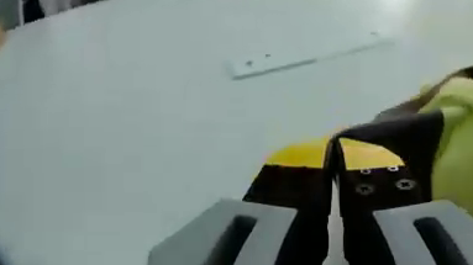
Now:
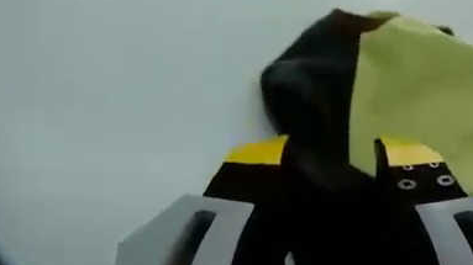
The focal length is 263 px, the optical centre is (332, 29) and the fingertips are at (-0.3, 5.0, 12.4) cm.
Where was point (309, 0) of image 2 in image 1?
[334, 101]
